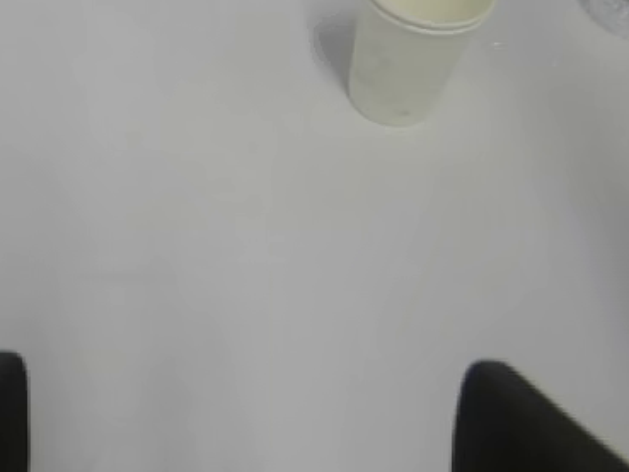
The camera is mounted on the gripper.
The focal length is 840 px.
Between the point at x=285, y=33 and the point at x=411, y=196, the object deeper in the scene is the point at x=285, y=33.
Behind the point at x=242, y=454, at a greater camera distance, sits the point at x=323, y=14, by 18 cm.
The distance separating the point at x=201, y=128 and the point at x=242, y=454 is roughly 19 cm.
